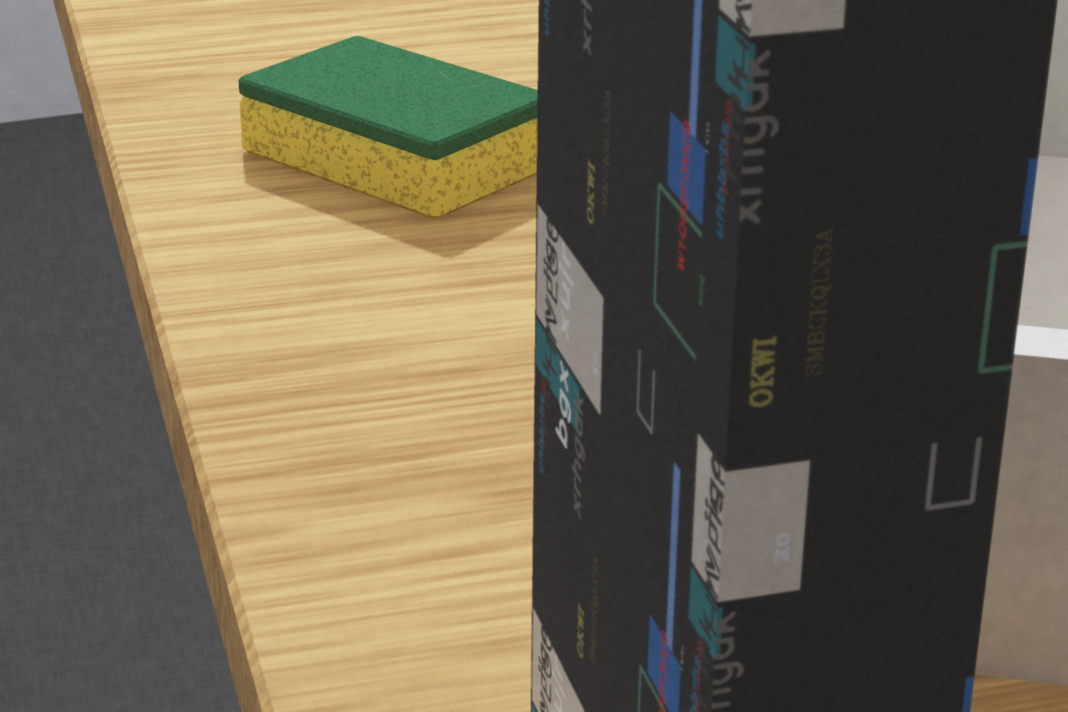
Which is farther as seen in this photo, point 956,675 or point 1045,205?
point 1045,205

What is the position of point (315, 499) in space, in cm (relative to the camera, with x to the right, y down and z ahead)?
(-5.1, 3.4, 52.1)

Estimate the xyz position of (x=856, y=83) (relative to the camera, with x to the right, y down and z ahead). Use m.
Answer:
(0.040, -0.034, 0.275)

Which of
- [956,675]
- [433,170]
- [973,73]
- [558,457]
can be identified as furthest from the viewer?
[433,170]

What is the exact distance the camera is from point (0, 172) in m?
2.885

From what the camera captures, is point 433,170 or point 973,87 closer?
point 973,87

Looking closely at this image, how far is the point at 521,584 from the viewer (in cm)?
48.9

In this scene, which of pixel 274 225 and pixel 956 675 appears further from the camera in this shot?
pixel 274 225

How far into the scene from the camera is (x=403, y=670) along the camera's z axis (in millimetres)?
460

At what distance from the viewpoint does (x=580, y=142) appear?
34.5 cm

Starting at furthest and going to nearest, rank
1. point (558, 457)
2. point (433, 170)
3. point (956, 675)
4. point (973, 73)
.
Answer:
point (433, 170)
point (558, 457)
point (956, 675)
point (973, 73)

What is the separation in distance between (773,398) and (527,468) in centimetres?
24.5

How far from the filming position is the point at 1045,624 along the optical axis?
0.452m

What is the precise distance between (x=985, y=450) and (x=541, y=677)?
0.131m

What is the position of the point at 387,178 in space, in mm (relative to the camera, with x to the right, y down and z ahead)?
(-44, -54, 670)

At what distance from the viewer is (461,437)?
21.57 inches

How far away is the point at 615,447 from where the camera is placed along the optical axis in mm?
346

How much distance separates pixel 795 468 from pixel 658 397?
30 millimetres

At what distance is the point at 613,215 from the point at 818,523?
5.9 centimetres

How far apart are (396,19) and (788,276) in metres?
0.563

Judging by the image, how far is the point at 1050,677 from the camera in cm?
45.8

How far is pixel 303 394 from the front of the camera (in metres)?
0.567
